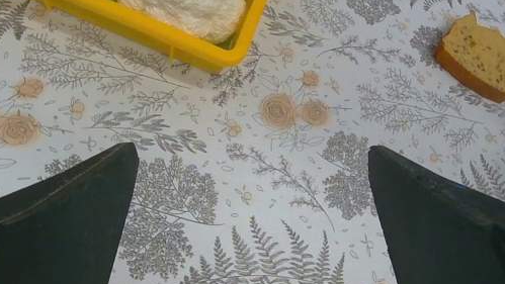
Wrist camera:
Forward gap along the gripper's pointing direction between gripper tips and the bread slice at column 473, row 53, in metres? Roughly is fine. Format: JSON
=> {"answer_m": 0.28}
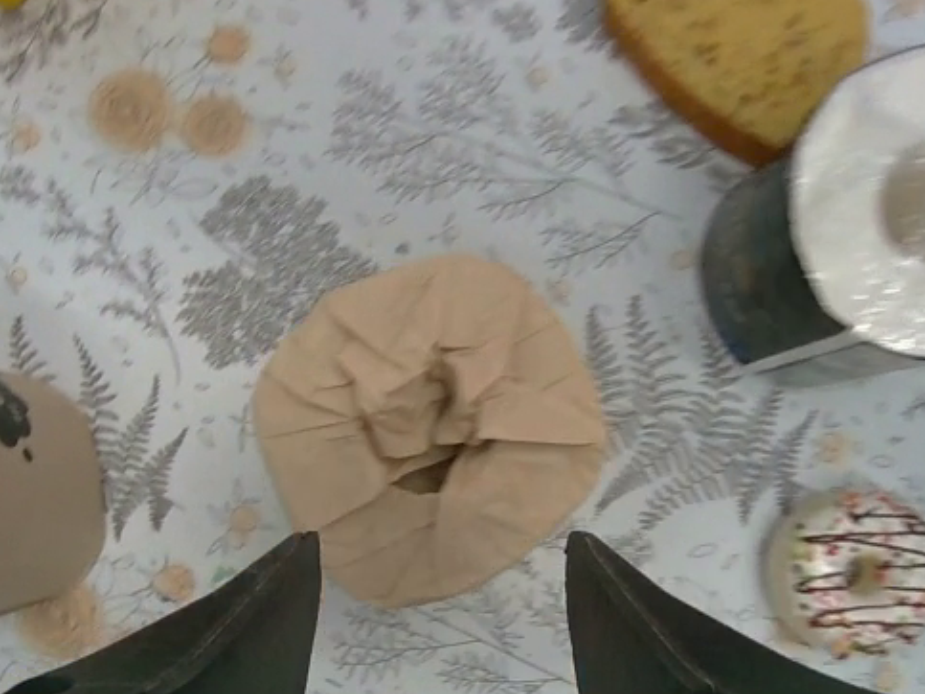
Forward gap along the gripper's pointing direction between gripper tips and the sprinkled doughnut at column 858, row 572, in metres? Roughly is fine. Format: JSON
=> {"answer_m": 0.08}
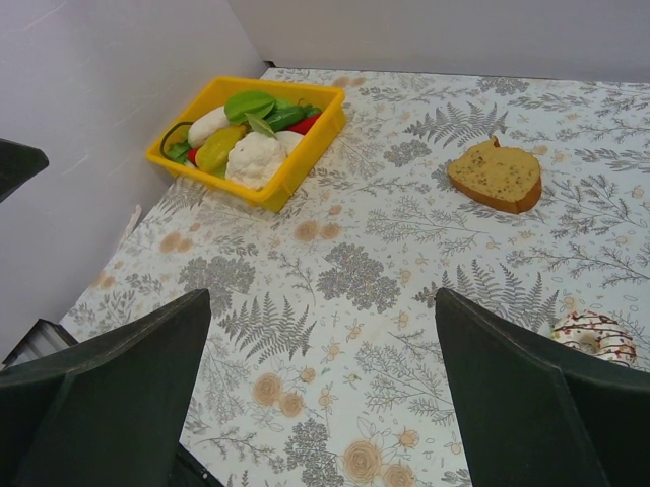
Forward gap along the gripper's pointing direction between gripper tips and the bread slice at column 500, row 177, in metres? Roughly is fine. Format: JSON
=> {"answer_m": 0.31}
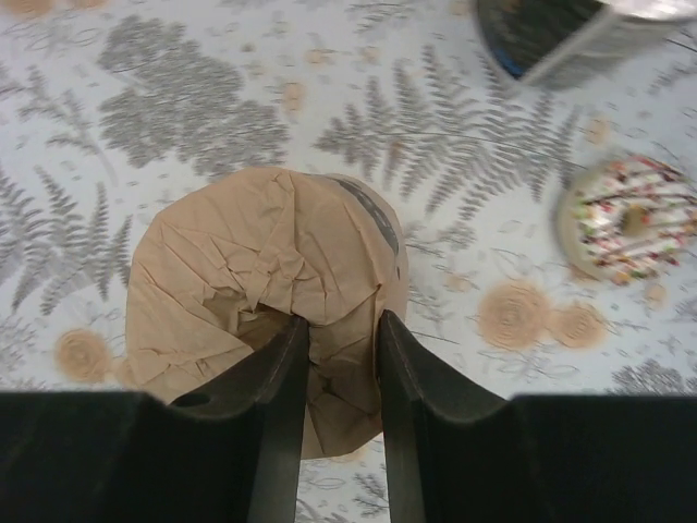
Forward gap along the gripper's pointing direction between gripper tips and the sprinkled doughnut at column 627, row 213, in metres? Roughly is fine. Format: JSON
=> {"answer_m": 0.09}
